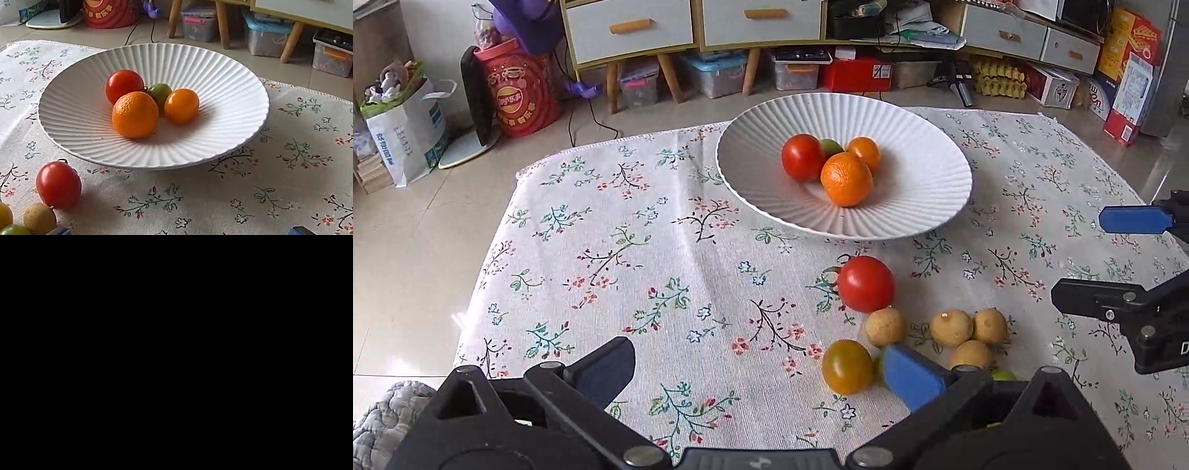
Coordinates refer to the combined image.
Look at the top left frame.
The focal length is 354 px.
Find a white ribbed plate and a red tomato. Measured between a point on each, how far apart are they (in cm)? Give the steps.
White ribbed plate: pixel (221, 140), depth ≈ 27.5 cm
Red tomato: pixel (125, 86), depth ≈ 31.8 cm
Difference in the image plane ≈ 9.7 cm
Depth difference = 31.8 − 27.5 = 4.3 cm
Total distance = √(difference in the image plane² + depth difference²) = √(9.7² + 4.3²) = 10.6 cm
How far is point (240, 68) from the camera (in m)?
0.348
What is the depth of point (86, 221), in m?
0.249
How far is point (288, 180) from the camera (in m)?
0.291
